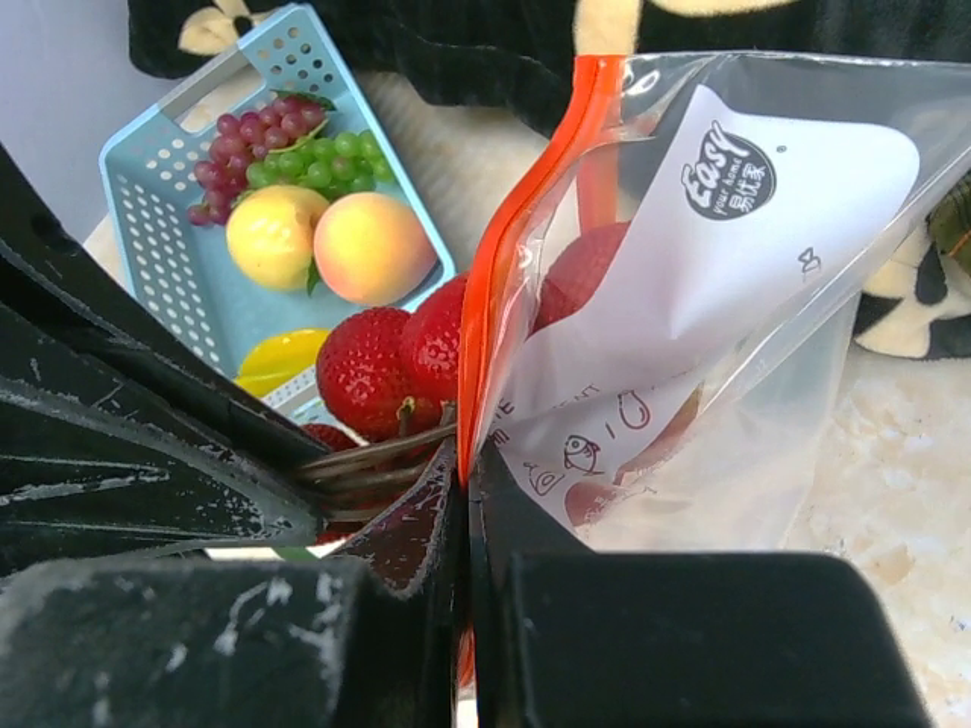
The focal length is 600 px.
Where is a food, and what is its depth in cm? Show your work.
Pixel: (270, 226)
Edges: (258, 283), (286, 186)
Size in pixels = sqrt((286 - 258)**2 + (283 - 186)**2) = 101 px
True size ~ 7.1 cm
Depth = focal length * true size / size in pixels = 600 * 7.1 / 101 = 42.2 cm
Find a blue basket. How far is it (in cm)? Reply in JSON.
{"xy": [184, 273], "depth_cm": 47.8}
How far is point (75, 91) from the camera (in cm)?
55.3
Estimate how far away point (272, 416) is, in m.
0.139
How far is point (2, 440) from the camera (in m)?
0.110
